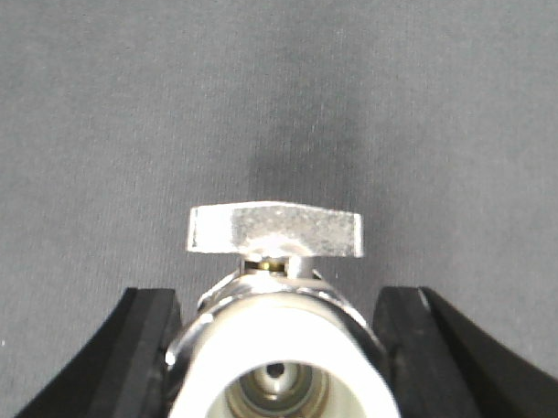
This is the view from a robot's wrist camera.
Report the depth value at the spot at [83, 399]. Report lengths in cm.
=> 7.6 cm from the camera.
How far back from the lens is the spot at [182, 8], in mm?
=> I'd estimate 300 mm.
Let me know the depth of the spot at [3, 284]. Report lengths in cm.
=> It's roughly 27.1 cm from the lens.
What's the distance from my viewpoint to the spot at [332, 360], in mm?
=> 84 mm or so.
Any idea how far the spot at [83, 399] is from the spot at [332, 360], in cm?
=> Best guess: 4.3 cm.
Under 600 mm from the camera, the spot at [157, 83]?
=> Yes.
